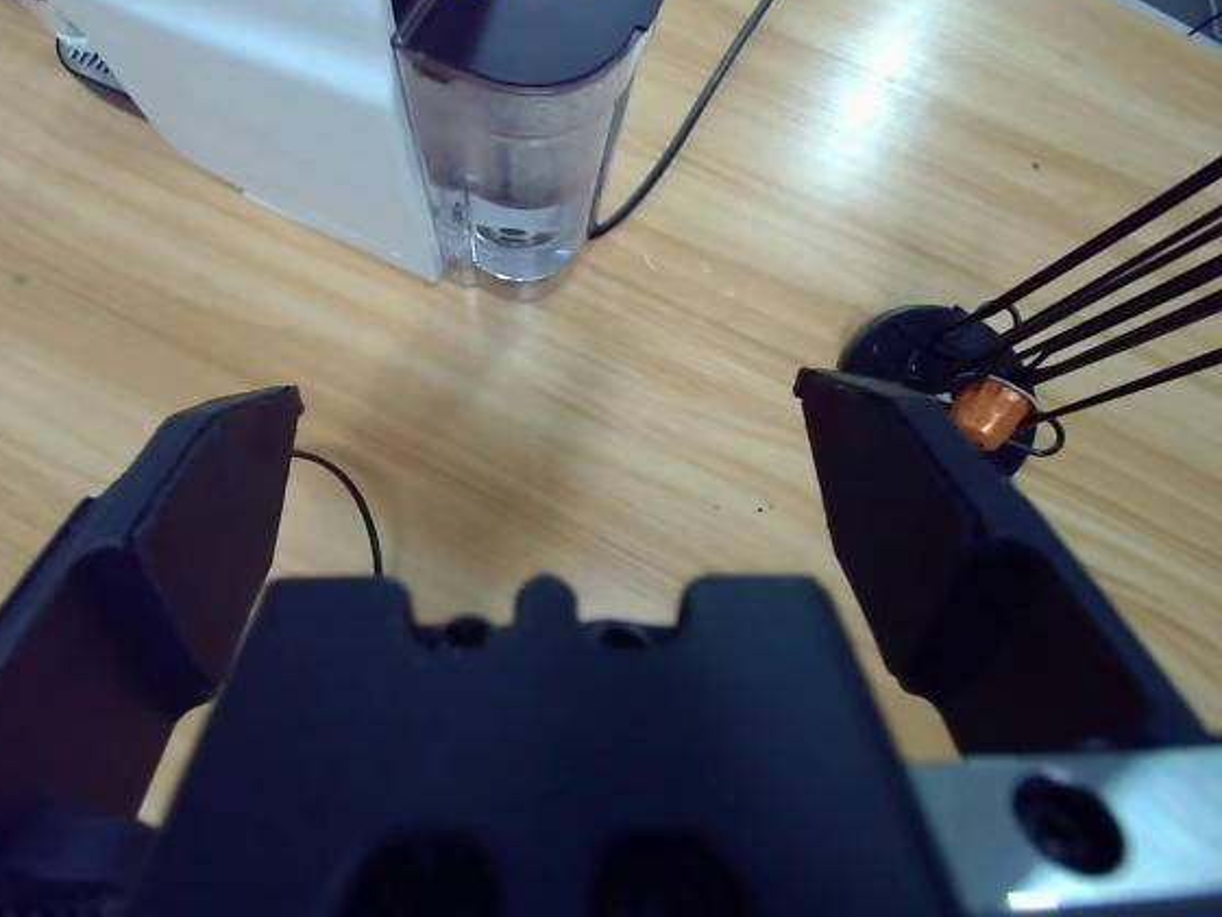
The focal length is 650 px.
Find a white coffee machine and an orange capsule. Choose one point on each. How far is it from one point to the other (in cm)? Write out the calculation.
White coffee machine: pixel (397, 55), depth ≈ 21.0 cm
Orange capsule: pixel (992, 406), depth ≈ 28.9 cm
Offset in the image plane ≈ 27.2 cm
Depth offset = 28.9 - 21.0 = 7.9 cm
Distance = sqrt(offset in the image plane^2 + depth offset^2) = sqrt(27.2^2 + 7.9^2) = 28.3 cm
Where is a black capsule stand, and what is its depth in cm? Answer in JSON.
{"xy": [929, 349], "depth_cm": 36.2}
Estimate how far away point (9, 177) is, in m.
0.370
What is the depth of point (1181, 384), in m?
0.375
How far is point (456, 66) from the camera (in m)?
0.205
